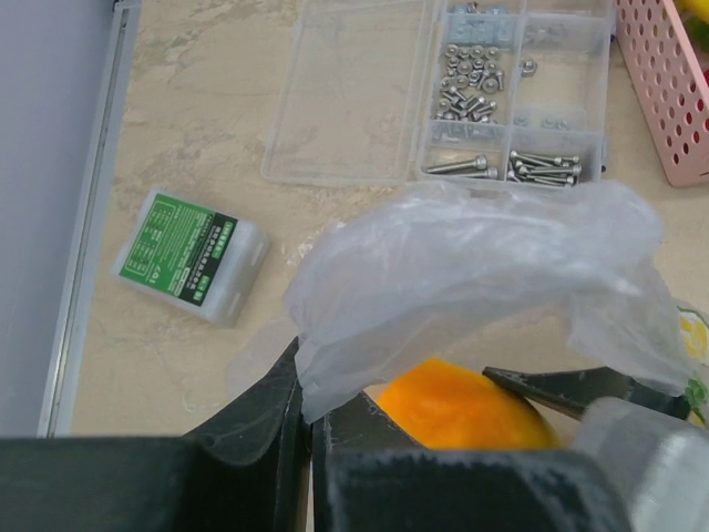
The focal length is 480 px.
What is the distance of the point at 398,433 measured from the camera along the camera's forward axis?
78 millimetres

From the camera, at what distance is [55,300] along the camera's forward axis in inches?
18.15

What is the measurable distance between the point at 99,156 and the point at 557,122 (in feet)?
1.459

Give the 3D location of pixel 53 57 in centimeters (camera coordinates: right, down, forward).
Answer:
(-31.1, -21.6, 48.1)

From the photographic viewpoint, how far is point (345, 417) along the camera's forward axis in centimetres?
8.4

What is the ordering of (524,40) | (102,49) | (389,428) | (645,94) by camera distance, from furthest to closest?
(102,49) > (524,40) > (645,94) > (389,428)

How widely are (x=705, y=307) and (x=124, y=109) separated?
542mm

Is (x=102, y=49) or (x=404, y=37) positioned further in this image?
(x=102, y=49)

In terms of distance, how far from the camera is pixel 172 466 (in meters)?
0.031

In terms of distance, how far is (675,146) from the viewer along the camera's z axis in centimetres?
35.1

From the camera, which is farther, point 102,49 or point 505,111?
point 102,49

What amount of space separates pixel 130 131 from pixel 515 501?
52.1 centimetres

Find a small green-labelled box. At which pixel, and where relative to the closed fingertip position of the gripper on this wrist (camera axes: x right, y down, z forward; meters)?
[188, 253], offset (-0.120, -0.036, 0.227)

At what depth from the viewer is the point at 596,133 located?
0.373 metres

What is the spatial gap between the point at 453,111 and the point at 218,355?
28.9 cm

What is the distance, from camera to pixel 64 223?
0.474 metres

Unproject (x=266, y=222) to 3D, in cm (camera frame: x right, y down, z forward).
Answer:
(-7.8, -3.8, 41.8)

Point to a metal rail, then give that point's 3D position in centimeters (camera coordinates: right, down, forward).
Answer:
(80, 255), at (-27.3, -1.0, 46.3)

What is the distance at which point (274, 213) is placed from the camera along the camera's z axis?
0.420m
